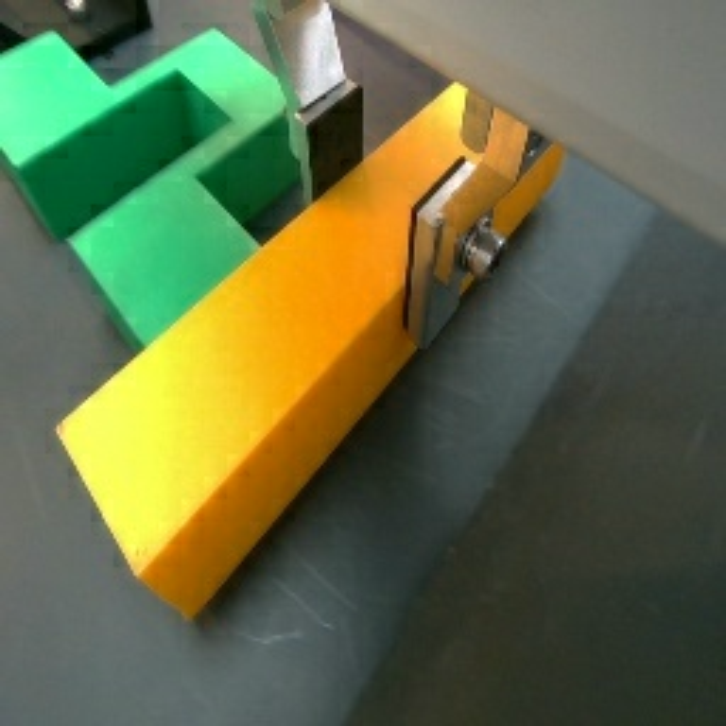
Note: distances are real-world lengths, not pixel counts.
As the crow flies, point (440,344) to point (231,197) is 10 cm.
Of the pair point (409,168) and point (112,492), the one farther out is point (409,168).
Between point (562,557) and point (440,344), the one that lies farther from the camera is point (440,344).
